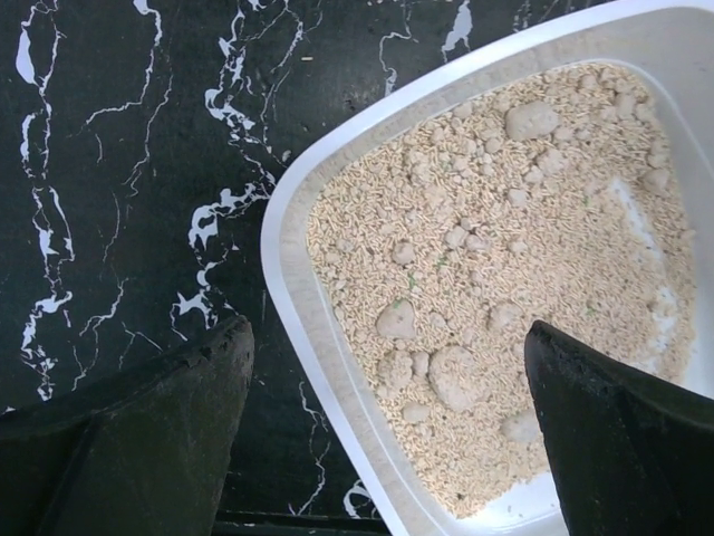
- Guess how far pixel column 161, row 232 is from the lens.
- 301 millimetres.
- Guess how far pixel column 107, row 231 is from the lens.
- 299 millimetres.
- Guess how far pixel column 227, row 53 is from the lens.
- 279 millimetres.
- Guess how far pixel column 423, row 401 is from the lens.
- 322 millimetres.
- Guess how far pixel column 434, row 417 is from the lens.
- 325 millimetres.
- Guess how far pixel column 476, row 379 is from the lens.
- 317 millimetres.
